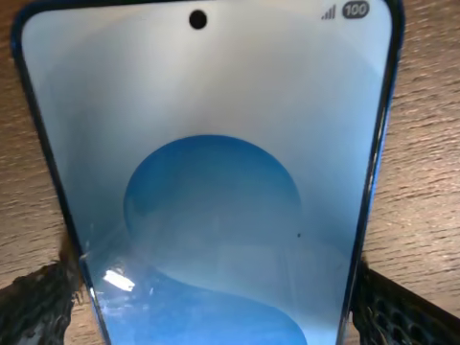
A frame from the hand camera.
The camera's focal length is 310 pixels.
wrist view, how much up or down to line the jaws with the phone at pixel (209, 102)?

Offset is 2.2 inches up.

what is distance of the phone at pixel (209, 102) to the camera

2.7 inches or so.

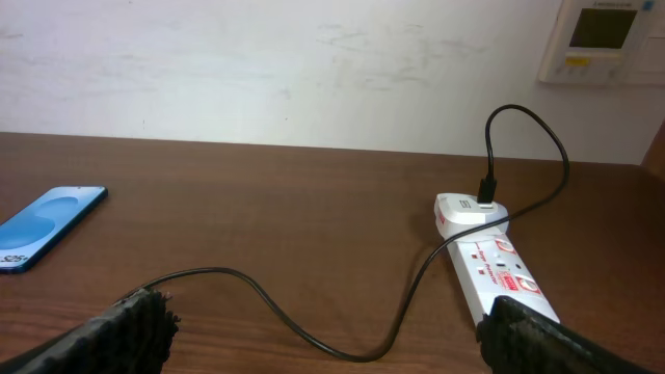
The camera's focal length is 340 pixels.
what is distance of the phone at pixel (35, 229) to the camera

14.6 inches or so.

